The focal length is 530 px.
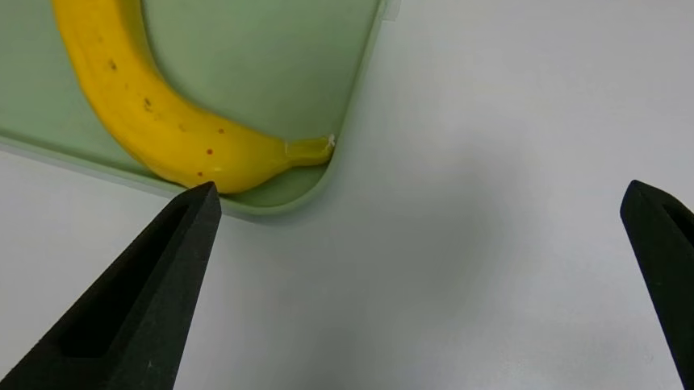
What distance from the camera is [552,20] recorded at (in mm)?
247

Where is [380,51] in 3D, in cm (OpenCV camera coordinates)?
(1.6, -6.8, 25.4)

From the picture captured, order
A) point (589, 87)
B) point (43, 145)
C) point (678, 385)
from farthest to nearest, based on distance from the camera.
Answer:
point (43, 145), point (589, 87), point (678, 385)

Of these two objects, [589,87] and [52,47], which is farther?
[52,47]

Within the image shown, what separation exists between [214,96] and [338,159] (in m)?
0.069

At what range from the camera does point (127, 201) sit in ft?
0.840

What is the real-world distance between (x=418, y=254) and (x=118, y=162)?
15.0 centimetres

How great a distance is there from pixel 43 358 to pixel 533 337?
0.640ft

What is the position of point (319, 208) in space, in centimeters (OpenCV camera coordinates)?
(-1.2, 0.6, 24.4)

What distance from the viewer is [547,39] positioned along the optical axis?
0.245m

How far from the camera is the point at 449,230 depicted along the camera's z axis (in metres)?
0.234

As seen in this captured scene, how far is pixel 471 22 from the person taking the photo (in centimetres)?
25.1

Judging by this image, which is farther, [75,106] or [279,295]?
[75,106]

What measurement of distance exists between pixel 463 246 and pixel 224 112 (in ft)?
0.425

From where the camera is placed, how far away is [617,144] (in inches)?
9.13

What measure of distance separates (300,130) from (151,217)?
0.082 m

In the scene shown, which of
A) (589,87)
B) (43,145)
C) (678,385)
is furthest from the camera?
(43,145)

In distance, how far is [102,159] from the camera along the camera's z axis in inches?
10.23

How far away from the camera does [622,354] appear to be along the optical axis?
21.5cm

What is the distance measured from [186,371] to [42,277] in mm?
84

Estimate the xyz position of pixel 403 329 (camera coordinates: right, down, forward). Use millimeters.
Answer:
(25, 60, 228)

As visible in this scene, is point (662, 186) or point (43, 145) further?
point (43, 145)

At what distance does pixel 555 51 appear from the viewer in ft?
0.800
